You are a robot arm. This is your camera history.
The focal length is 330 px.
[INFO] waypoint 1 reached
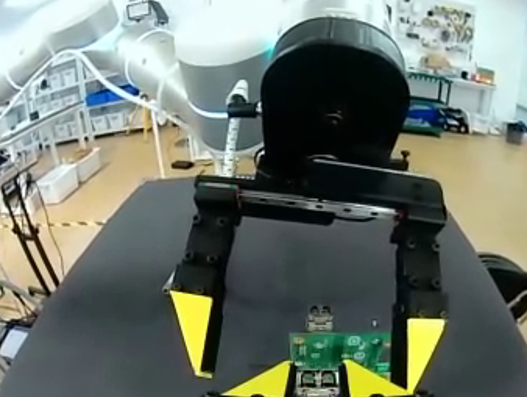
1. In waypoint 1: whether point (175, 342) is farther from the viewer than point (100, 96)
Nope.
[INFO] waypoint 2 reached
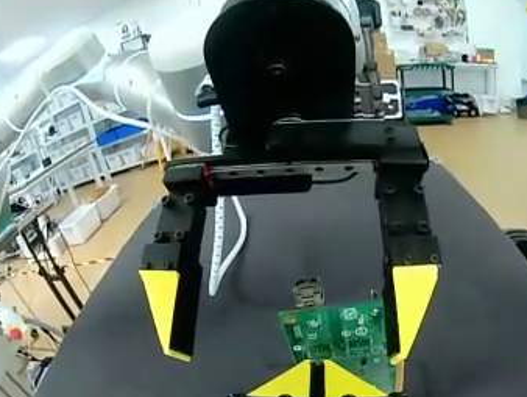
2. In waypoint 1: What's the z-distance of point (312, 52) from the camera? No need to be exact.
0.12 metres.
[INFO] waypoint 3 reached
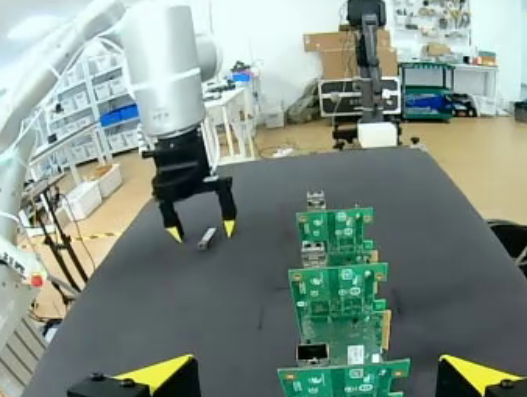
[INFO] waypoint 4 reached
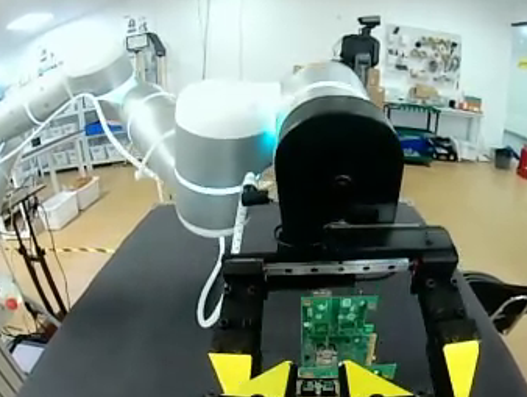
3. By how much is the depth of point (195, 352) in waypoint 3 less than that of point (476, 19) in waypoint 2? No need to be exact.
2.88 metres.
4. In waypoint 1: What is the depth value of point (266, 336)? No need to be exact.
0.35 metres.
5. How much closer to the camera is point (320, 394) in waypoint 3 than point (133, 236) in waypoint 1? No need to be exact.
0.42 metres.
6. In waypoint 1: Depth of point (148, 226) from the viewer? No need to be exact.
0.60 metres.
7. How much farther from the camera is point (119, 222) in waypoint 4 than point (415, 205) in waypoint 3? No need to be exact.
2.22 metres.
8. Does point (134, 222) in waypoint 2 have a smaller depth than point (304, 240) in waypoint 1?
Nope.
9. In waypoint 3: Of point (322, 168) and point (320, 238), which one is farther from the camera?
Point (322, 168).
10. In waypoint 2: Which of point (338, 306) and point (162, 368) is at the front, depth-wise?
Point (338, 306).
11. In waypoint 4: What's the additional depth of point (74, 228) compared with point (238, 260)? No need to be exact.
2.57 metres.
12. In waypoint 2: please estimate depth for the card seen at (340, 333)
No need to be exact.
0.17 metres.
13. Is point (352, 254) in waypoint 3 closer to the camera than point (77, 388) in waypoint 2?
Yep.
